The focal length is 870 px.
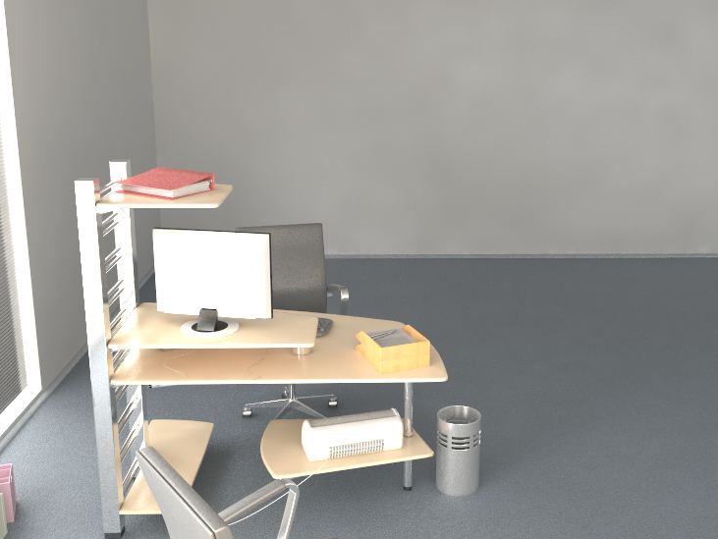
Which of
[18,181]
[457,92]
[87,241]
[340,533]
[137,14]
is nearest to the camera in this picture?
[87,241]

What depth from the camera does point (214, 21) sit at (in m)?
7.66

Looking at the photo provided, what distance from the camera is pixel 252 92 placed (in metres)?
7.82

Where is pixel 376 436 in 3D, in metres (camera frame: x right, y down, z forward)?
(0.08, 0.74, 3.93)

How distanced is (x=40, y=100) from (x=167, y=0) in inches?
109

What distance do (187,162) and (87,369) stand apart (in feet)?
9.29

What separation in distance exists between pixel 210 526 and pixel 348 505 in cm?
211

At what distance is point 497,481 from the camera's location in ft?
14.0

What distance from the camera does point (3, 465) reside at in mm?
4108

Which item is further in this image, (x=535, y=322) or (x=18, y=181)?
(x=535, y=322)

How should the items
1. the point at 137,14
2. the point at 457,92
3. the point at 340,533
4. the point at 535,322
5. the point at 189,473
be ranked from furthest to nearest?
the point at 457,92, the point at 137,14, the point at 535,322, the point at 189,473, the point at 340,533

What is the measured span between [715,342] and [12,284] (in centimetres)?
458

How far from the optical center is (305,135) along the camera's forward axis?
312 inches

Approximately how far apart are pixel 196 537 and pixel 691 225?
701 centimetres

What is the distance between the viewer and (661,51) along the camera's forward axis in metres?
7.67

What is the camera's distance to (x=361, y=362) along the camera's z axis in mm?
3813

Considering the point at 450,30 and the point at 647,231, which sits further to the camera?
the point at 647,231

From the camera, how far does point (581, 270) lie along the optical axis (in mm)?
7774

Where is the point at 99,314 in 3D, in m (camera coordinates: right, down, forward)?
(-1.04, 0.18, 3.58)

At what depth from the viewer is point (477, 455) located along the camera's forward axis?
4129 mm

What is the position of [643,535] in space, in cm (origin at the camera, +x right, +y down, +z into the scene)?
(125, 116, 379)

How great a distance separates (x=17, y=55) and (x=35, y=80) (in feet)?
0.92

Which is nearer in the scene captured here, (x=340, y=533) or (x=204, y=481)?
(x=340, y=533)
